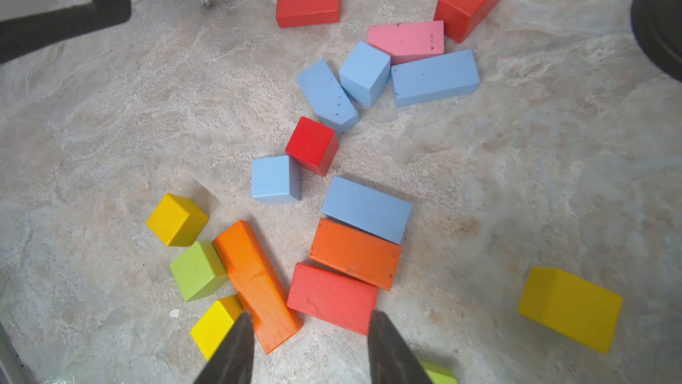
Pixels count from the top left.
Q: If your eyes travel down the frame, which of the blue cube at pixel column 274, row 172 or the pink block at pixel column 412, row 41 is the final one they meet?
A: the blue cube
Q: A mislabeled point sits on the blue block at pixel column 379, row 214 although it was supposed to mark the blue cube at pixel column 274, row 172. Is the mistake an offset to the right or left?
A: right
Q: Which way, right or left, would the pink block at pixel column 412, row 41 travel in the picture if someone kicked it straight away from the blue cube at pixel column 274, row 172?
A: right
